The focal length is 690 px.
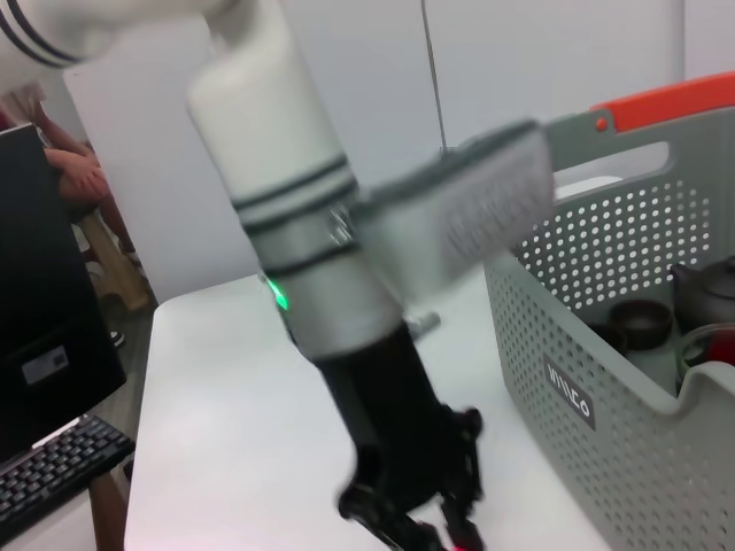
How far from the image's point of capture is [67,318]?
0.811m

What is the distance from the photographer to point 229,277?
34.19 inches

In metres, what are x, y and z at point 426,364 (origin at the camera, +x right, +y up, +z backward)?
(0.045, -0.074, -0.608)

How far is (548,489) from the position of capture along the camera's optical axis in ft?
1.505

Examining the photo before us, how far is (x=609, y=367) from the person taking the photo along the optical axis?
314 mm

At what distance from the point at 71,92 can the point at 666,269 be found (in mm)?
613

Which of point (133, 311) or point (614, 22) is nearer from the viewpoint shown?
point (614, 22)

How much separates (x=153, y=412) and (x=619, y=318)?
418 mm

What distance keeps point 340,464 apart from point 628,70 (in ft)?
2.000

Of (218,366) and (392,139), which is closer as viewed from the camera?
(218,366)

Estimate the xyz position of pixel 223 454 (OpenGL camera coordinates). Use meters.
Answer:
(-0.122, -0.140, -0.565)

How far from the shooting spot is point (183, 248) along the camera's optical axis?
84.2cm

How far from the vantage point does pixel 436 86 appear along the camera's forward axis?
2.678ft

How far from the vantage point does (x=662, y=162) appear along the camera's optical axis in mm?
904

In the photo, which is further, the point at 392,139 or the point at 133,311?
the point at 133,311

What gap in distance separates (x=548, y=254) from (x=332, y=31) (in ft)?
1.245

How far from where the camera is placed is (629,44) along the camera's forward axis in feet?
2.741

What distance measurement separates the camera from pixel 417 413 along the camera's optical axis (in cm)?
35.2

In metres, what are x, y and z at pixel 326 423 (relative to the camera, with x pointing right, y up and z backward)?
(-0.039, -0.117, -0.570)

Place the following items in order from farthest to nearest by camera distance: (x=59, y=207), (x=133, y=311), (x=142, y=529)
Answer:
(x=133, y=311) → (x=59, y=207) → (x=142, y=529)

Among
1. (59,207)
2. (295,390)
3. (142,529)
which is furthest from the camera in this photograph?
(59,207)

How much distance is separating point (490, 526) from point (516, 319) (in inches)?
5.18

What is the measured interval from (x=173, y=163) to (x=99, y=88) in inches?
4.21
